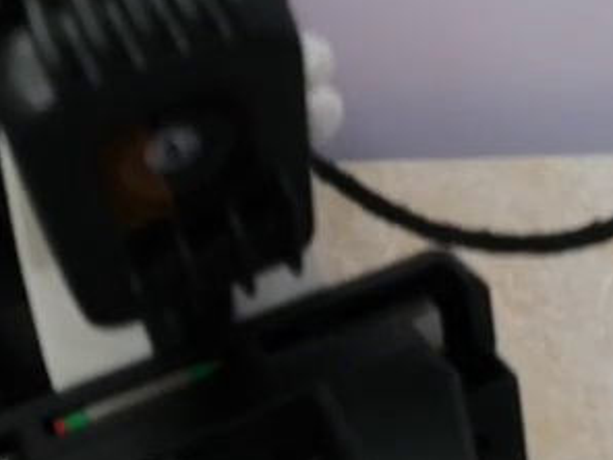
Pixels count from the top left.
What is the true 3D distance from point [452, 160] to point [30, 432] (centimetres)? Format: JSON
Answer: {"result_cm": 54.3}
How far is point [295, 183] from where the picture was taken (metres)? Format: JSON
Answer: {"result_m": 0.135}
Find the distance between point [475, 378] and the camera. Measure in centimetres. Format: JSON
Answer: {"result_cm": 19.2}
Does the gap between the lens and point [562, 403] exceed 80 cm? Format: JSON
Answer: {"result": false}
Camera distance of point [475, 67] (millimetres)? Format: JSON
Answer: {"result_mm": 700}
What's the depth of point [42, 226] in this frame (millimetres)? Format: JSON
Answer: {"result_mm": 124}
